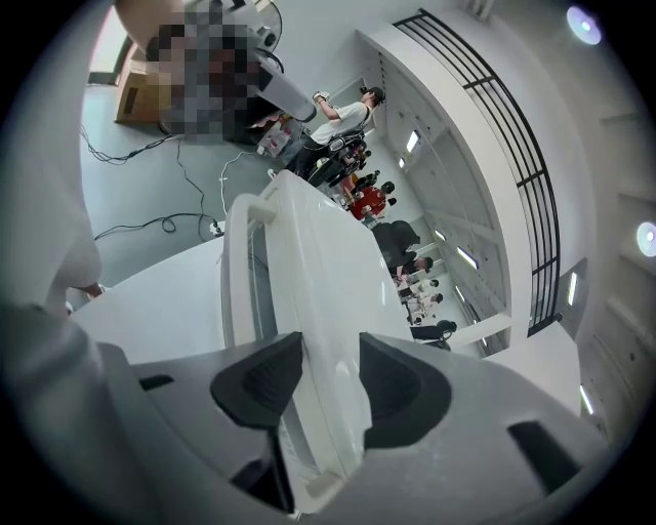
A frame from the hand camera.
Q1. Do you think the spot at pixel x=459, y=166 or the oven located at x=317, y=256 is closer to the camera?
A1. The oven located at x=317, y=256.

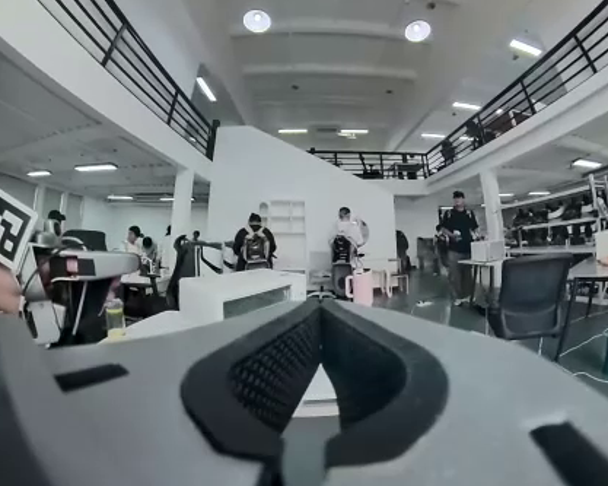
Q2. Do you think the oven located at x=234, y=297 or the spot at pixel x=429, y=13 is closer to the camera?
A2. The oven located at x=234, y=297.

